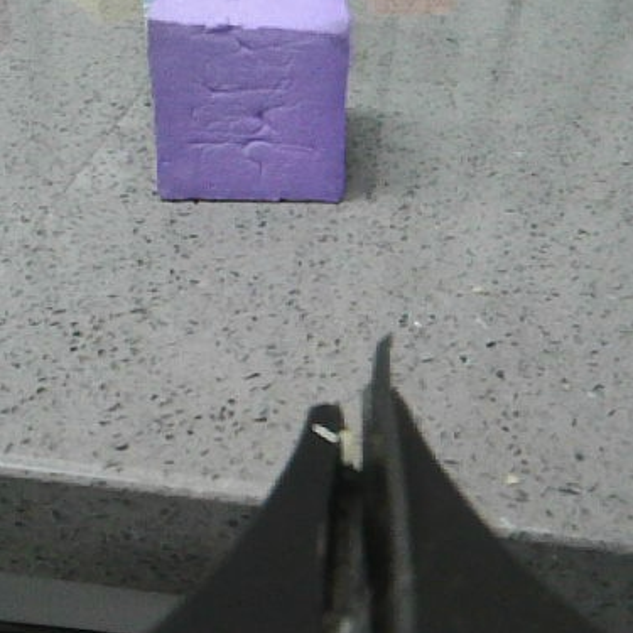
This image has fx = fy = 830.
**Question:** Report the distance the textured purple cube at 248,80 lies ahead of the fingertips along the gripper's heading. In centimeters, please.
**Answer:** 14.8

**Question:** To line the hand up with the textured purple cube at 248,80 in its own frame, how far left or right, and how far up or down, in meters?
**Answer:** left by 0.032, up by 0.028

